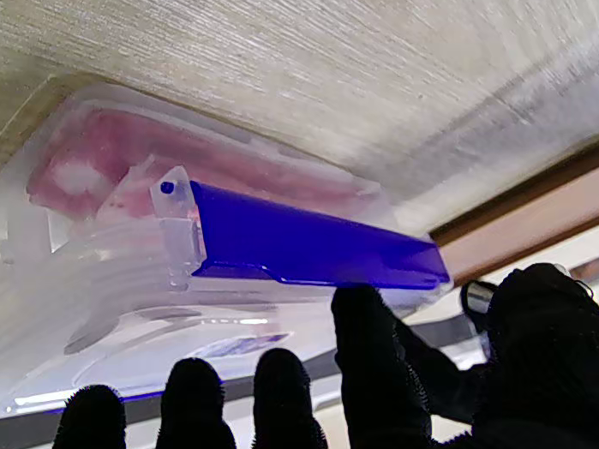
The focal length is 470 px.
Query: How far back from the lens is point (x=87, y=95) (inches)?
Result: 5.7
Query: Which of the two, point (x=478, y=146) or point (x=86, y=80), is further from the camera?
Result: point (x=478, y=146)
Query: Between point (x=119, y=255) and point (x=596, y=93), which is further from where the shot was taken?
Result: point (x=596, y=93)
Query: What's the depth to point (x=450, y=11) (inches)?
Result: 6.4
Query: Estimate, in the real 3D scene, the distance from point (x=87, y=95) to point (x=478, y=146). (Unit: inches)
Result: 8.2
